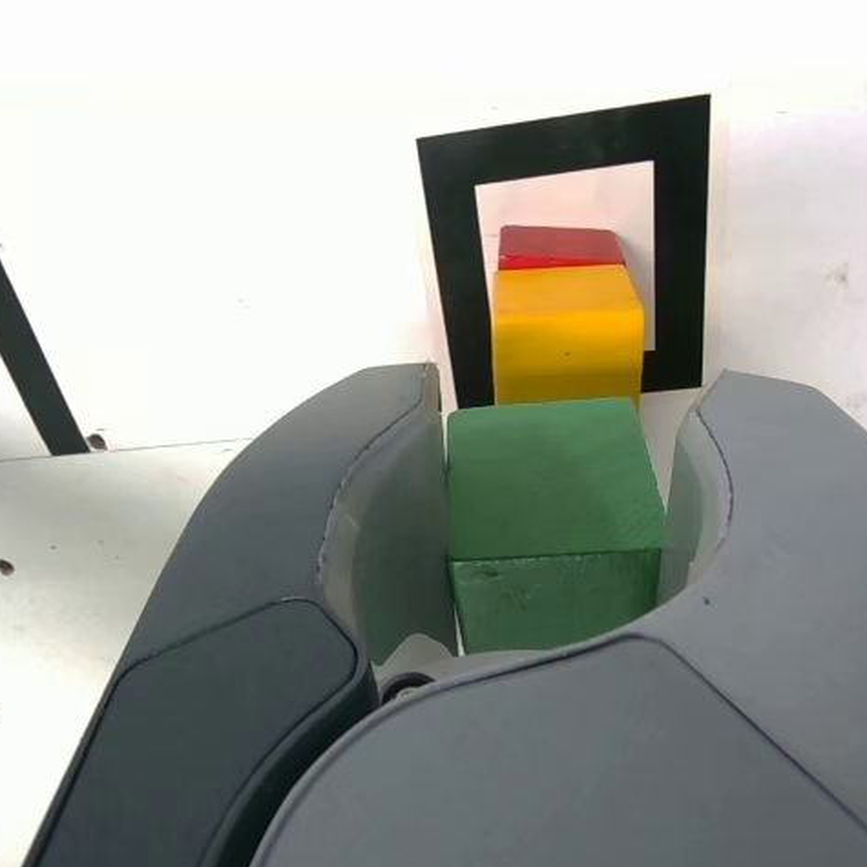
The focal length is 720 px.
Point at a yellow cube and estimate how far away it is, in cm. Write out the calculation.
Position in the image: (568, 323)
Edges: (494, 335), (643, 333)
Size in the image = sqrt((643 - 494)^2 + (335 - 333)^2) = 149 px
Physical size: about 4.1 cm
Distance from the camera = focal length * physical size / size in the image = 720 * 4.1 / 149 = 19.8 cm
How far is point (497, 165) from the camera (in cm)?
24.7
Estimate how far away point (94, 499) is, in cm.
33.6
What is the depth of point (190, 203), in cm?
26.2
